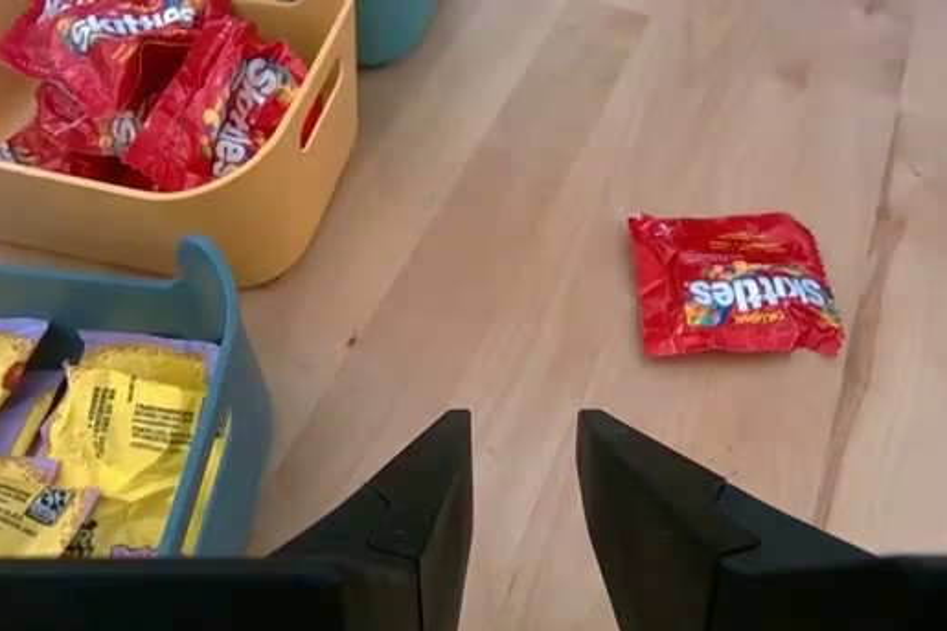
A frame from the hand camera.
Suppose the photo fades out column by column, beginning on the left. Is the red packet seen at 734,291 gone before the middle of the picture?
no
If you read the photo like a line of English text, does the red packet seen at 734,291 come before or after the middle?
after
